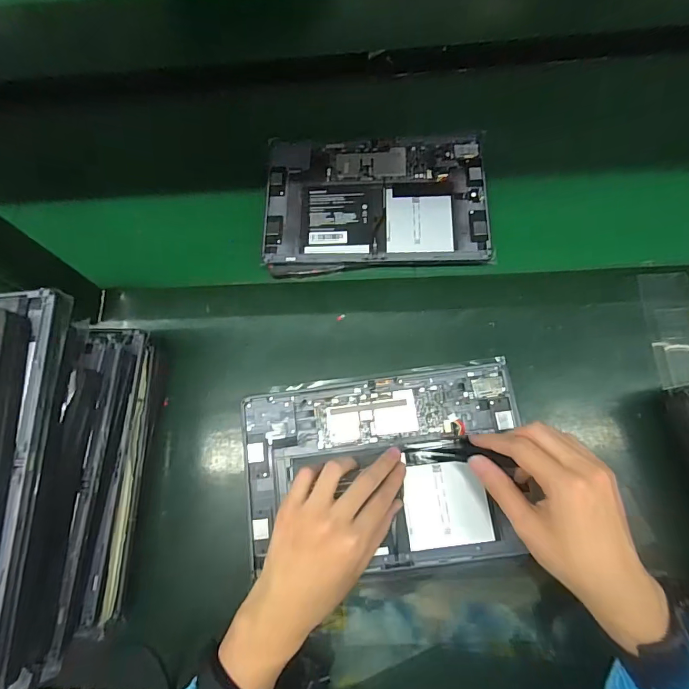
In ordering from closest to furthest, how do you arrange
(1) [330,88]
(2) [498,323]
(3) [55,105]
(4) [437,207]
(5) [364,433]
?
1. (5) [364,433]
2. (2) [498,323]
3. (4) [437,207]
4. (1) [330,88]
5. (3) [55,105]

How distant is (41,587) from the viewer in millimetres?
287

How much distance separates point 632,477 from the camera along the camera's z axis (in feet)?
1.328

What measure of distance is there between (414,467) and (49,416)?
0.963 feet

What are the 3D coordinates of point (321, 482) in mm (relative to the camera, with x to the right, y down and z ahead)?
(-18, 110, 331)

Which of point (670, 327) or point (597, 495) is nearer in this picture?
point (597, 495)

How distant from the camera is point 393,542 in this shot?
0.361 metres

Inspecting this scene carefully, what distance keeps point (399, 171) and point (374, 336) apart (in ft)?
0.692

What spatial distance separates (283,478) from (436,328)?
213 millimetres

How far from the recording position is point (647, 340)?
42.1cm

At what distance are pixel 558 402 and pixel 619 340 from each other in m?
0.096

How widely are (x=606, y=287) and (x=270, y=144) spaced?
1.400ft

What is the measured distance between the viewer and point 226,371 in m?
0.446

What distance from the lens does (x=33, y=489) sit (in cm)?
27.8

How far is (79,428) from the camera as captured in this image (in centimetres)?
32.9

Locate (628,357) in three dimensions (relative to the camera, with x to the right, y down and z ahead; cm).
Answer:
(28.9, 1.3, 42.3)

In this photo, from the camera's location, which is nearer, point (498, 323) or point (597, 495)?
point (597, 495)

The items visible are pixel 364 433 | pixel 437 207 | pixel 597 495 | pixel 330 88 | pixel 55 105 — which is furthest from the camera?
pixel 55 105

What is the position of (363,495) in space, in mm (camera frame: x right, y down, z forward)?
(16, 122, 335)

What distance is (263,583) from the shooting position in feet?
1.062

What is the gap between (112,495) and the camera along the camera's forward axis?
0.364 m

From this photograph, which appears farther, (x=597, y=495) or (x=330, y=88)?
(x=330, y=88)

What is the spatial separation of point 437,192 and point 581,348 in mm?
234
